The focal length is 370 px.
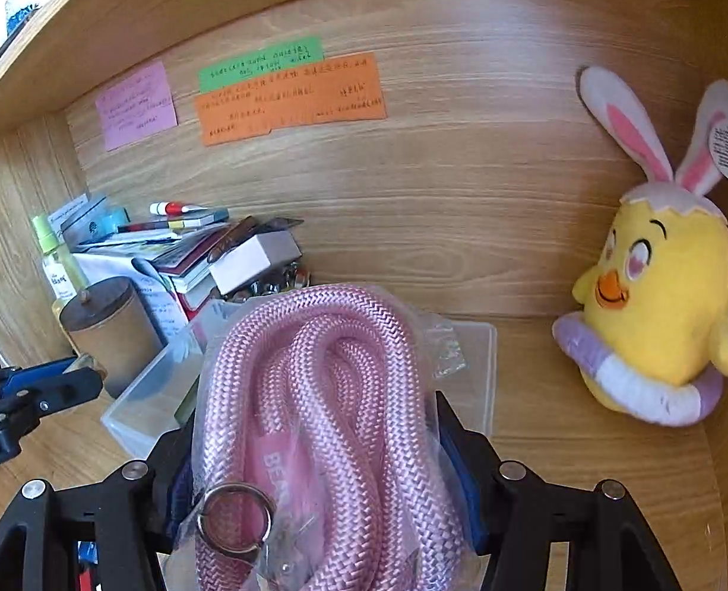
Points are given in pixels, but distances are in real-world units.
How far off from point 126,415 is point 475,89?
15.46 inches

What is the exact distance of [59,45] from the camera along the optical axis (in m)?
0.14

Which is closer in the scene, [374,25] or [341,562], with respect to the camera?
[341,562]

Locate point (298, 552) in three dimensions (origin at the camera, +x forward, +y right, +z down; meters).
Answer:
(0.070, -0.014, 0.061)

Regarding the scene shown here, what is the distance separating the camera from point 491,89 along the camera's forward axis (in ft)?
0.88

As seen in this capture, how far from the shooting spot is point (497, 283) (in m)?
0.37

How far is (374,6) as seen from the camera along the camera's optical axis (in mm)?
248

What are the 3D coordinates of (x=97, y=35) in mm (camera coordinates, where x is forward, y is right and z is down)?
(164, -187, -198)

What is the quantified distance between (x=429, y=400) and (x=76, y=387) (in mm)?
172

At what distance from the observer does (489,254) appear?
0.35m

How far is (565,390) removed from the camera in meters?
0.28

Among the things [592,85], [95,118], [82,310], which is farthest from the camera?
[95,118]

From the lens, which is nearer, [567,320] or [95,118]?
[567,320]

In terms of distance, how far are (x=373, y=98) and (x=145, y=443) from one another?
0.33 meters

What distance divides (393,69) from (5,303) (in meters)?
0.55

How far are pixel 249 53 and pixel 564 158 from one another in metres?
0.32

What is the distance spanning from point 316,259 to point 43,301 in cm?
40.7

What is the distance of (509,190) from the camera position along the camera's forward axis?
31.5 cm

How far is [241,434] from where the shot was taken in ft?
0.30

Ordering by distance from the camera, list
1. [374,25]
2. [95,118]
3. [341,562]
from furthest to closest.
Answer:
[95,118] > [374,25] > [341,562]

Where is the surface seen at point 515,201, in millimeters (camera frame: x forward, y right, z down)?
(318, 144, -88)

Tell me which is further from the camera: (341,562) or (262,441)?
(262,441)

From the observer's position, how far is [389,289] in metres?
0.41
